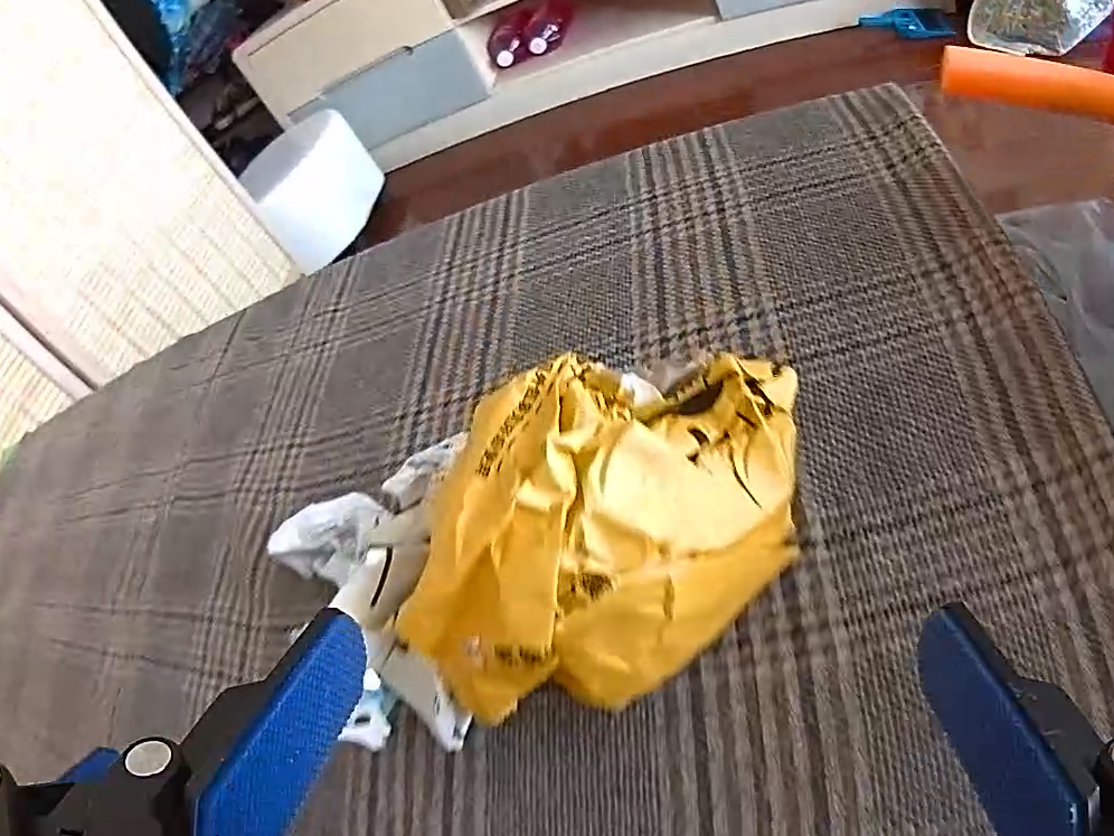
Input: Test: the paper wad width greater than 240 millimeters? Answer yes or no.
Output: No
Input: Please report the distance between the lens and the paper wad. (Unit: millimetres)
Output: 156 millimeters
